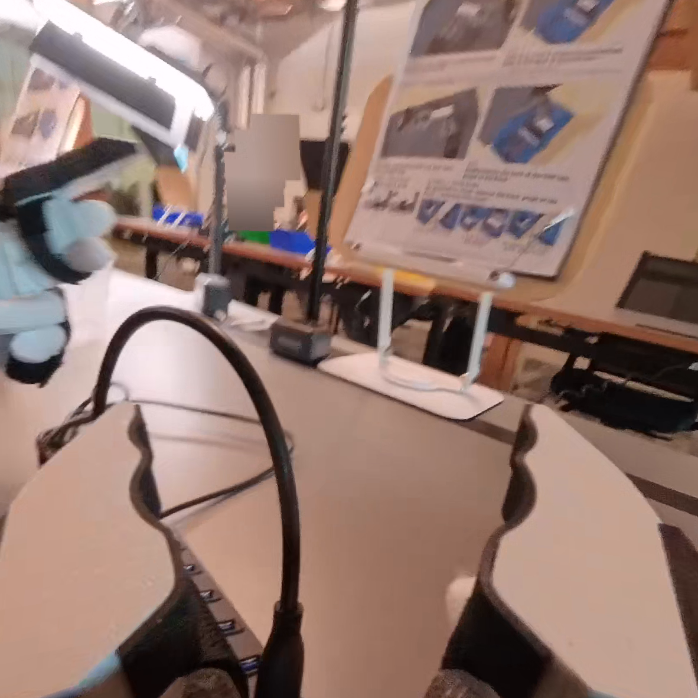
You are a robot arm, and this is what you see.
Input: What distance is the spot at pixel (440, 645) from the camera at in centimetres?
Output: About 22.0 centimetres.
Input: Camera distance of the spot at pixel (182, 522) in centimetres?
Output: About 28.1 centimetres.
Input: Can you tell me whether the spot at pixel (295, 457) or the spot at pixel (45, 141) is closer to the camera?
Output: The spot at pixel (295, 457).
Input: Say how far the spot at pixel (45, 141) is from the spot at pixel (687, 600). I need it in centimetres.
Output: About 142.0 centimetres.
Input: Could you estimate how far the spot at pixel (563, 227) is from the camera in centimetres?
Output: About 52.2 centimetres.
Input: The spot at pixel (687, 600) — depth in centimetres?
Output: About 6.7 centimetres.
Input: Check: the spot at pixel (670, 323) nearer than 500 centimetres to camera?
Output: Yep.
